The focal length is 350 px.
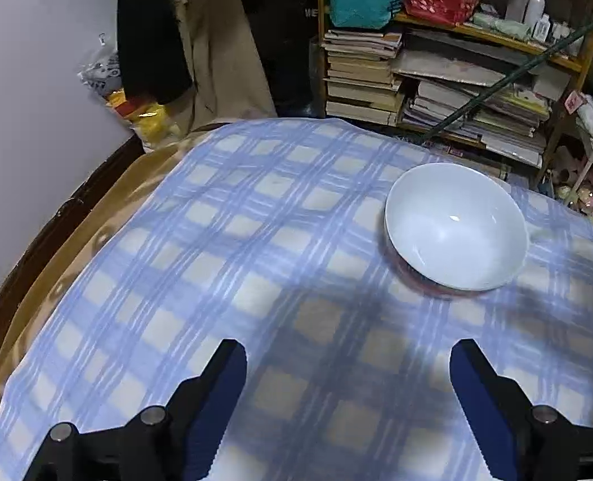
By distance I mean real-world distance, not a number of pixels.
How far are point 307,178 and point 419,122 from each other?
2.266 feet

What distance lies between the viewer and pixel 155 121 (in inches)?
35.60

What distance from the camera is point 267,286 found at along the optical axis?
0.255 metres

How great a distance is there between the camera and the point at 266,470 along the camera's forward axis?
0.573 feet

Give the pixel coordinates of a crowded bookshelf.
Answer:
(438, 74)

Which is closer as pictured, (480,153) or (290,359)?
(290,359)

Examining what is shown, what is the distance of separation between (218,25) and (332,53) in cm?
31.2

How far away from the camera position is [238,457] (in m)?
0.181

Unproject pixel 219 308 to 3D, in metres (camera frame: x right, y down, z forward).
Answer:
(-0.057, 0.049, 0.246)

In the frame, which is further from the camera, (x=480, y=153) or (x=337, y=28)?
(x=480, y=153)

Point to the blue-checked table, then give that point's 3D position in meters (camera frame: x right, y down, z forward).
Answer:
[297, 316], at (0.000, 0.052, 0.237)

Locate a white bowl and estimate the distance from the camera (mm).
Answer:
[456, 226], 261 mm

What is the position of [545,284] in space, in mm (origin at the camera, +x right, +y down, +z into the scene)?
(204, 36, 231)

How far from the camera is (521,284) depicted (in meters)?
0.238

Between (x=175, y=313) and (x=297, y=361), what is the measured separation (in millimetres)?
100

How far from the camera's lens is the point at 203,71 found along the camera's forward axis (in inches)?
33.71

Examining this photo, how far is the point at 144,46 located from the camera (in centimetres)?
71.7

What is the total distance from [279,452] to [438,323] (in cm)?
14.0

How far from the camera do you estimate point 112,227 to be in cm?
34.3

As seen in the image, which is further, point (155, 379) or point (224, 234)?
point (224, 234)
